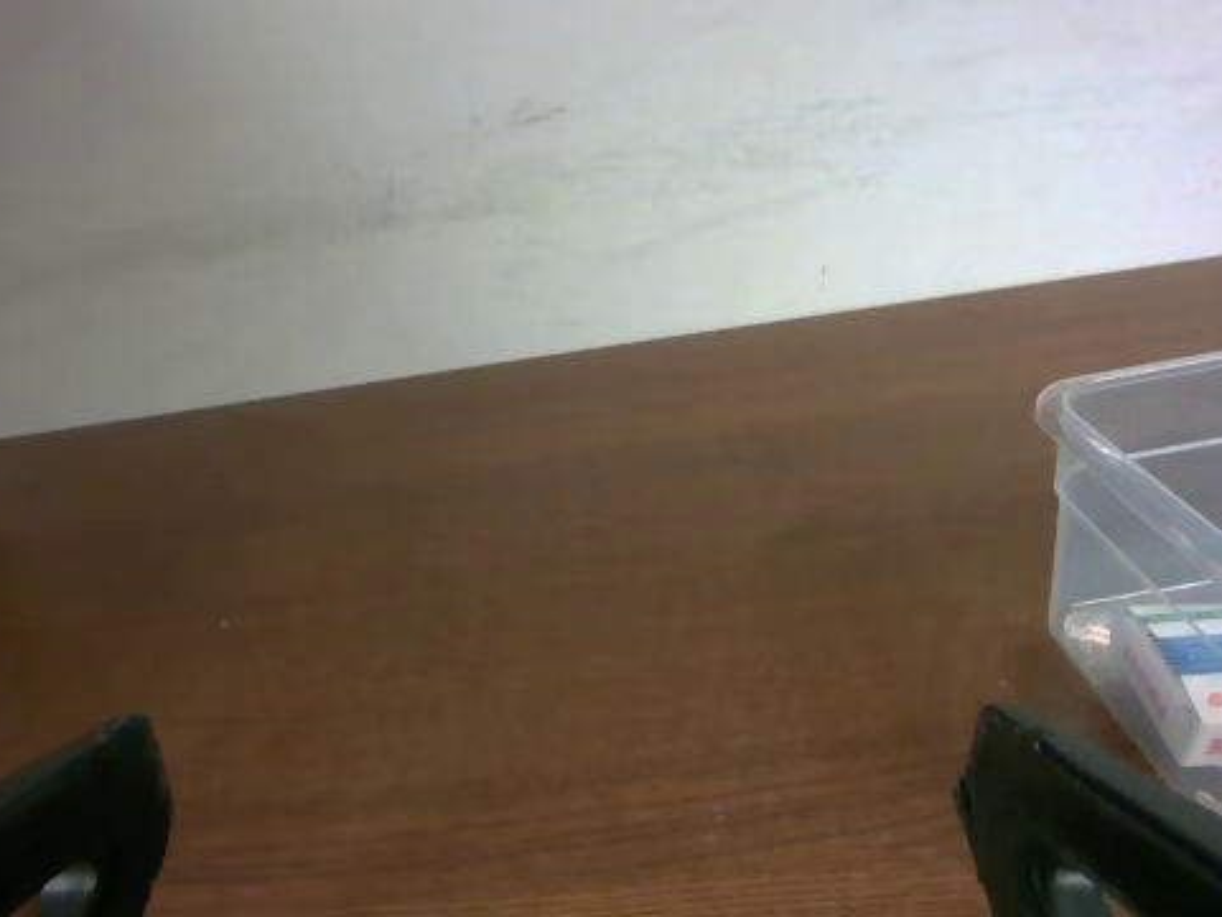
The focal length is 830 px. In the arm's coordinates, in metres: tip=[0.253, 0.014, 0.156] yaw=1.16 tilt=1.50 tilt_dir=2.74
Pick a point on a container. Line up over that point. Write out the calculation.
Container: at (1185, 441)
Going straight down, the gripper lands: below the image
Offset right in the image ≈ 0.206 m
Offset up in the image ≈ 0.191 m
Image right, in the arm's axes = (cos(yaw), sin(yaw)) = (cos(1.16), sin(1.16)) = (0.399, 0.917)
Image up, in the arm's axes = (-sin(yaw), cos(yaw)) = (-0.917, 0.399)
Move = offset right * image right + offset up * image up = 0.206 * (0.399, 0.917) + 0.191 * (-0.917, 0.399) = (-0.093, 0.265) m
New position = tip + move = (0.253, 0.014) + (-0.093, 0.265) = (0.160, 0.279) m
Distance to move = sqrt((-0.093)^2 + 0.265^2) = 0.281 m
Lined up already (within 0.02 m)? 0.281 >= 0.02, so no
